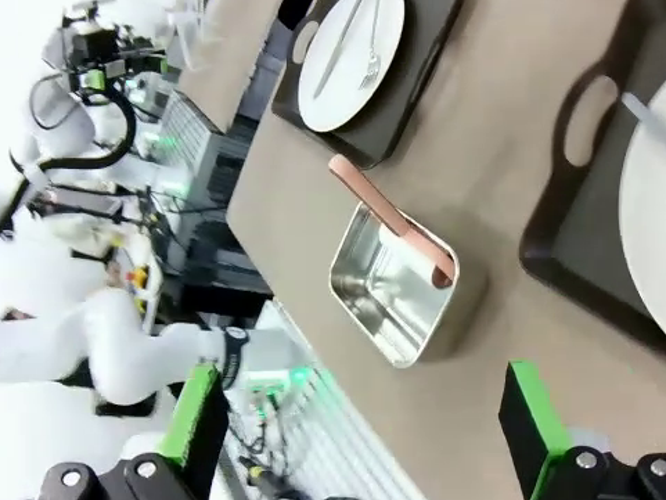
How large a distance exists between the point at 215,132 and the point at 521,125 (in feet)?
5.235

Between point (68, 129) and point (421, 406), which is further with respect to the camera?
point (68, 129)

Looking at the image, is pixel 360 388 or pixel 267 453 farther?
pixel 267 453

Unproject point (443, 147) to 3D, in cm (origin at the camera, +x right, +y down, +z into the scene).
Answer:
(12.5, -11.6, 55.1)

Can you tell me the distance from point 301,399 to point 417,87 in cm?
63.9

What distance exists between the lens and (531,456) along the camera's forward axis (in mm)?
113

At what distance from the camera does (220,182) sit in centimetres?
196.3

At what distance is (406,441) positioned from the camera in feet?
1.681

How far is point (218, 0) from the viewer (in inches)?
96.50

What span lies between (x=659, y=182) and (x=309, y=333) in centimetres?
50.6

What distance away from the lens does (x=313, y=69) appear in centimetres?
83.7

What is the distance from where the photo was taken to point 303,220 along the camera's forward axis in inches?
30.54

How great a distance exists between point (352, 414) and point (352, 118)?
1.600 ft

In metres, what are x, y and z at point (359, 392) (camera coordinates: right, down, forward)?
(0.030, 0.173, 0.592)

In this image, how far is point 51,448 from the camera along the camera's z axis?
2494 mm

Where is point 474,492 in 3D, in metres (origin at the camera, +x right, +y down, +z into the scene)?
(0.130, 0.231, 0.426)

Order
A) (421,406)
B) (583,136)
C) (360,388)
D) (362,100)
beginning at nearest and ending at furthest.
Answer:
1. (583,136)
2. (421,406)
3. (360,388)
4. (362,100)

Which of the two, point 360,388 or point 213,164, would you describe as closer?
point 360,388

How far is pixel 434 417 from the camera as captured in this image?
1.604 feet

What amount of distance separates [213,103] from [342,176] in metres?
1.795

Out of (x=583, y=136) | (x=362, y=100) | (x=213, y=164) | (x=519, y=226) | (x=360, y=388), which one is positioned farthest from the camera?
(x=213, y=164)

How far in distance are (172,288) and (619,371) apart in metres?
1.852

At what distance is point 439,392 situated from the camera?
48.9 centimetres
